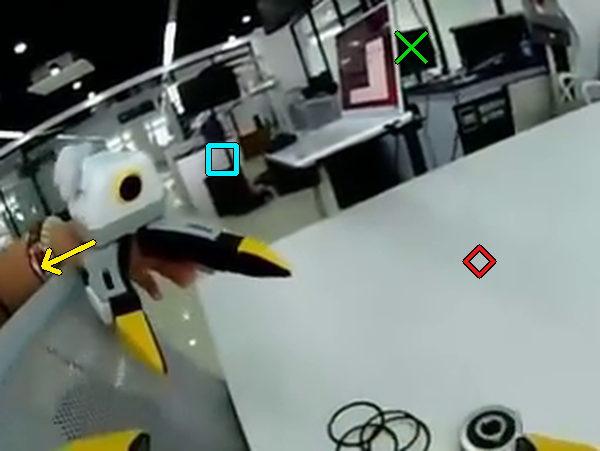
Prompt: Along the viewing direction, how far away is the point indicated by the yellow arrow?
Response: 32.6 cm

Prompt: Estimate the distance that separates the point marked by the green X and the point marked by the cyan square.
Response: 199.9 cm

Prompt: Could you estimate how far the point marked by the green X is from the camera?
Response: 255.8 cm

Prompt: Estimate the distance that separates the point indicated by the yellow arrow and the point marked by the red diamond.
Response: 44.7 cm

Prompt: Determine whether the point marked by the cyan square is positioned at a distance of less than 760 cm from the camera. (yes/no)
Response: yes

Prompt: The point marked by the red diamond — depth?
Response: 42.0 cm

